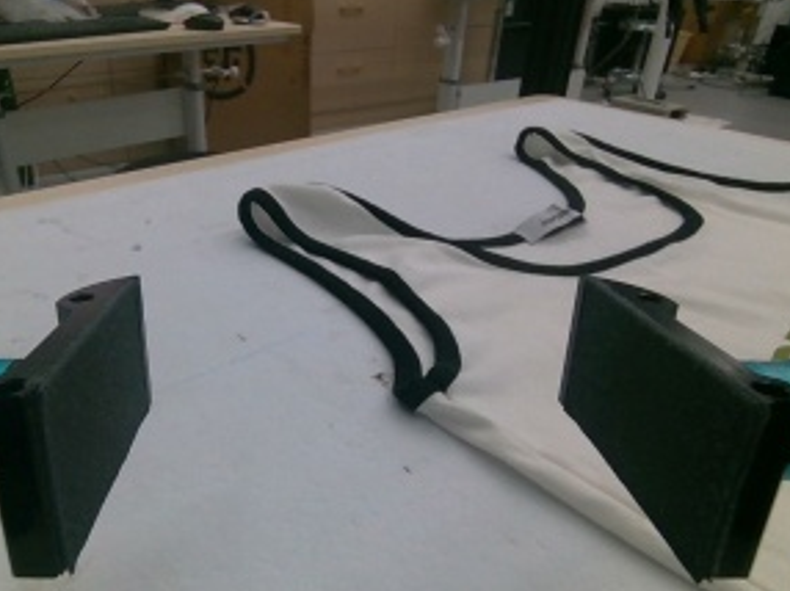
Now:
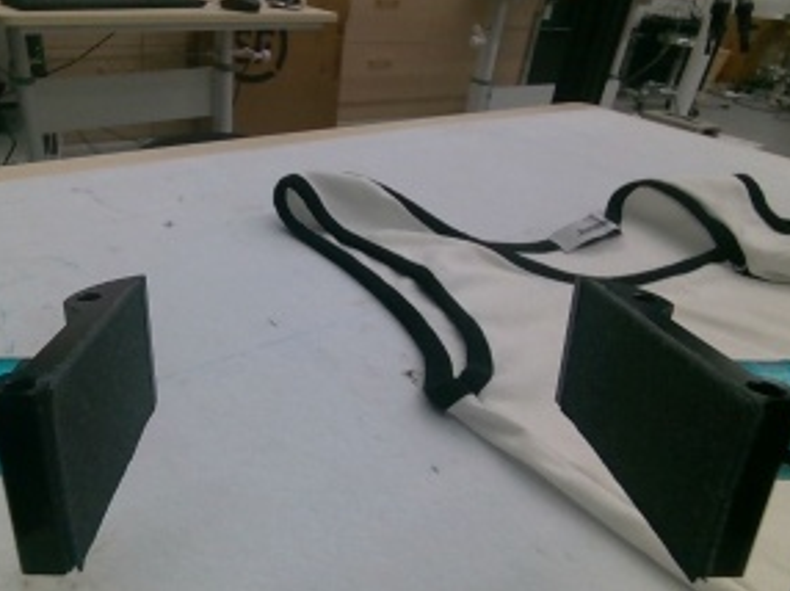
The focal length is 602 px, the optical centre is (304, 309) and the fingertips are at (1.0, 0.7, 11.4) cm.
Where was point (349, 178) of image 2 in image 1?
[312, 188]
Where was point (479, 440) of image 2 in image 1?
[449, 437]
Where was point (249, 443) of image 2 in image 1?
[222, 459]
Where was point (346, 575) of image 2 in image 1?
[322, 582]
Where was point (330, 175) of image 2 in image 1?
[293, 186]
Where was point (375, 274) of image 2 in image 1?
[342, 280]
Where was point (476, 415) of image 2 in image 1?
[444, 412]
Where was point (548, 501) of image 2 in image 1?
[518, 491]
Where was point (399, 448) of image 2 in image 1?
[371, 452]
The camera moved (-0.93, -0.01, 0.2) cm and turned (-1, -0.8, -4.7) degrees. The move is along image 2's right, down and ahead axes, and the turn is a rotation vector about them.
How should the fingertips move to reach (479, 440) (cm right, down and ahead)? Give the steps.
Same point in image 1: (449, 437)
Lens distortion: small
Corrected for the turn = (449, 437) rotated by (1, 0.8, 4.7) degrees = (447, 438)
Shift in x = 447 - 479 = -32 px
Pixels from centre = 447 - 304 = 143 px
Depth = (focal length * move right - pixels from centre * move ahead) / shift = (602 * (-0.93) - 143 * 0.2) / (-32) = (-559.86 - 28.6) / (-32) = -588.46 / (-32) = 18.4 cm
Right of the camera = (x - centre x) * depth / focal length = (479 - 304) * 18.4 / 602 = 5.3 cm
Down from the camera = (y - centre y) * depth / focal length = (440 - 309) * 18.4 / 602 = 4.0 cm
Offset = (right, down, depth) - fingertips = (5.3, 4.0, 18.4) - (1.0, 0.7, 11.4) = (4.3, 3.3, 7.0) cm
Between the fingers? no
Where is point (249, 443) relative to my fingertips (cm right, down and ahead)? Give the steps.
Same point in image 1: (222, 459)
Lens distortion: small
Corrected for the turn = (222, 459) rotated by (1, 0.8, 4.7) degrees = (219, 441)
Shift in x = 219 - 249 = -30 px
Pixels from centre = 219 - 304 = -85 px
Depth = (focal length * move right - pixels from centre * move ahead) / shift = (602 * (-0.93) - (-85) * 0.2) / (-30) = (-559.86 - (-17)) / (-30) = -542.86 / (-30) = 18.1 cm
Right of the camera = (x - centre x) * depth / focal length = (249 - 304) * 18.1 / 602 = -1.7 cm
Down from the camera = (y - centre y) * depth / focal length = (443 - 309) * 18.1 / 602 = 4.0 cm
Offset = (right, down, depth) - fingertips = (-1.7, 4.0, 18.1) - (1.0, 0.7, 11.4) = (-2.7, 3.3, 6.7) cm
Between the fingers? no
